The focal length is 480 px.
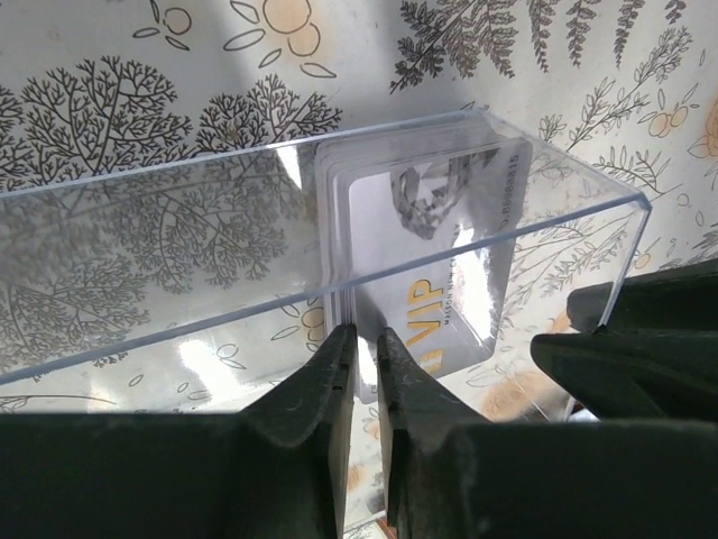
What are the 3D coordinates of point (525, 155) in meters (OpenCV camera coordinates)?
(0.046, -0.031, 0.132)

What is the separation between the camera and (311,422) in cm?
7.6

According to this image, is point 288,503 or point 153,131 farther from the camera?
point 153,131

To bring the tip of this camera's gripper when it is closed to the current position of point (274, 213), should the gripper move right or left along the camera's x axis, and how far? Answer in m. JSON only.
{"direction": "left", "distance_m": 0.026}

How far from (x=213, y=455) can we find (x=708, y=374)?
92mm

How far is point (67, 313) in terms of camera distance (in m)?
0.13

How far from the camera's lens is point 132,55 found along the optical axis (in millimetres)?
106

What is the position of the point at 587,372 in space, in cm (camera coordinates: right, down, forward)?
(5.7, 2.6, 11.9)

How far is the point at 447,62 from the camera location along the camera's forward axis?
0.14m

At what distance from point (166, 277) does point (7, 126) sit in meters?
0.05

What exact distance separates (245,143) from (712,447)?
118mm

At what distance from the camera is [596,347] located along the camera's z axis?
0.11 meters

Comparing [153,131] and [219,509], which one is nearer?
[219,509]

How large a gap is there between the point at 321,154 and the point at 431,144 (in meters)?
0.03

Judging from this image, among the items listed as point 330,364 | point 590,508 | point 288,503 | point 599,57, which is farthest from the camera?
point 599,57

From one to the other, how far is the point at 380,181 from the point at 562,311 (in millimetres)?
154

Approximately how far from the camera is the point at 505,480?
1.21 inches

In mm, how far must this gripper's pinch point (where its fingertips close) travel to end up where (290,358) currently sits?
41

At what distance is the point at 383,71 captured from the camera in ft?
0.42

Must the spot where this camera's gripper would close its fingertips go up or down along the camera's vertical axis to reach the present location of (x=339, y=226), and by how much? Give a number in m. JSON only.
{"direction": "up", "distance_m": 0.031}

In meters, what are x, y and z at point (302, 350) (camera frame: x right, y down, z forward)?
(-0.021, 0.030, 0.178)

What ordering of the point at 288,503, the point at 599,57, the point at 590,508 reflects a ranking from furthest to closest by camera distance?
the point at 599,57 → the point at 288,503 → the point at 590,508

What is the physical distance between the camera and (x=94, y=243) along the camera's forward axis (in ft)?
0.41

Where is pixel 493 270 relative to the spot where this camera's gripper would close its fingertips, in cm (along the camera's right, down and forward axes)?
(4.1, -2.0, 0.4)

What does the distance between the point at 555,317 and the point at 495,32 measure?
0.478ft

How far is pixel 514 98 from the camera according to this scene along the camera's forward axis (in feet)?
0.49

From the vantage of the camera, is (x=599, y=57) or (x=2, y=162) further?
(x=599, y=57)
